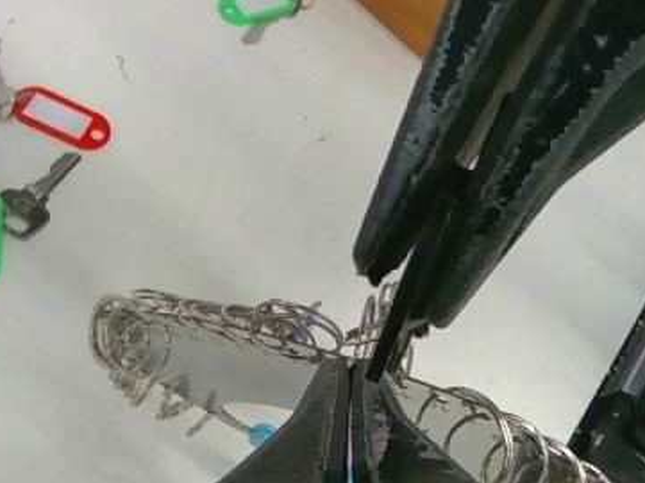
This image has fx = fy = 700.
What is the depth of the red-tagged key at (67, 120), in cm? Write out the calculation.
Real size ≈ 4.7 cm
Endpoints: (17, 97), (107, 139)
Size in the image = √((107 - 17)² + (139 - 97)²) = 99 px
Distance = focal length · real size / size in the image = 700 · 4.7 / 99 = 33.2 cm
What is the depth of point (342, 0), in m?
0.438
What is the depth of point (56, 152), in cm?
33.8
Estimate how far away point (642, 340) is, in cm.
40.9
